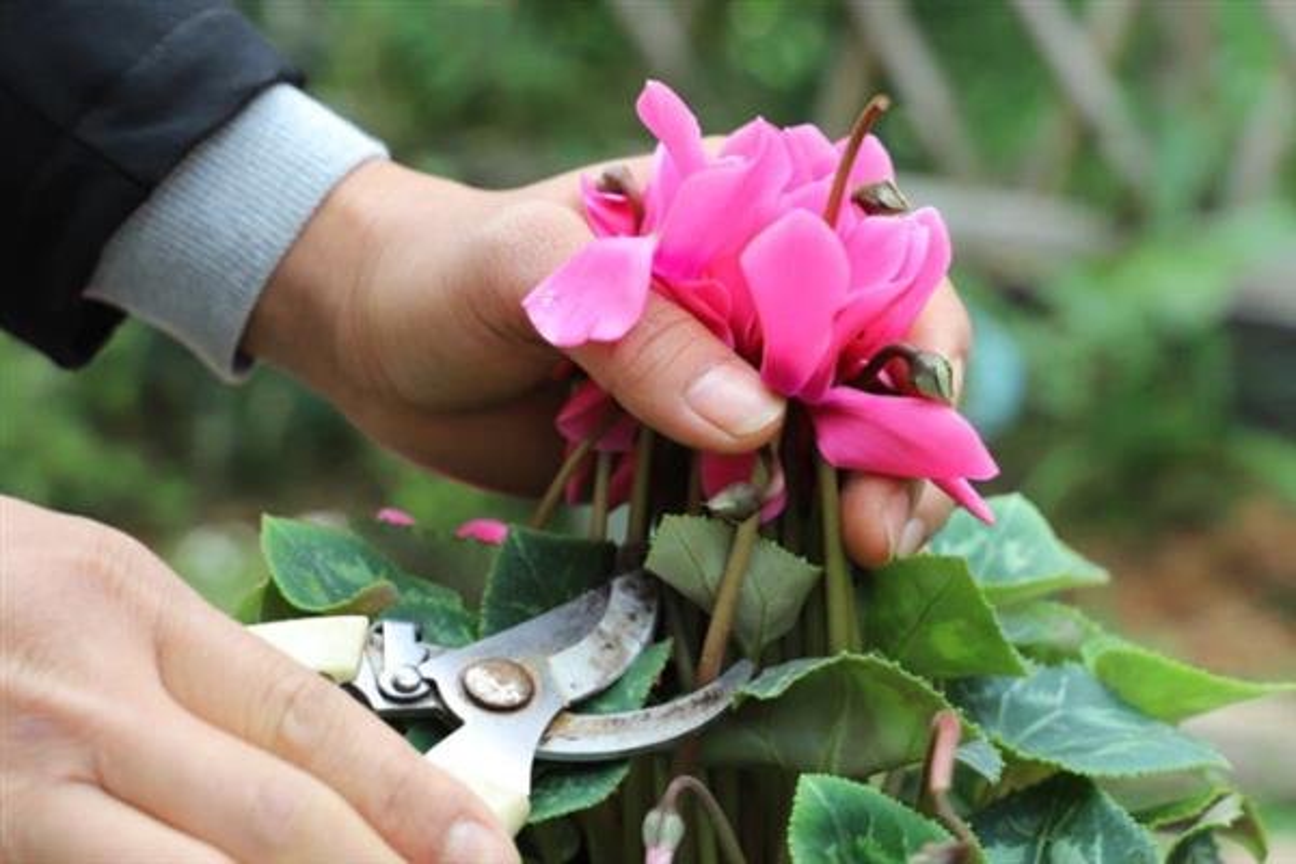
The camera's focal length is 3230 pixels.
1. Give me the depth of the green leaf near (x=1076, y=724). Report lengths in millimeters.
670 millimeters
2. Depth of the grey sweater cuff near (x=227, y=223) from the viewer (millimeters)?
831 millimeters
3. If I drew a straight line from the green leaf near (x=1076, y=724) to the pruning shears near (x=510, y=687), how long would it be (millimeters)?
125 millimeters
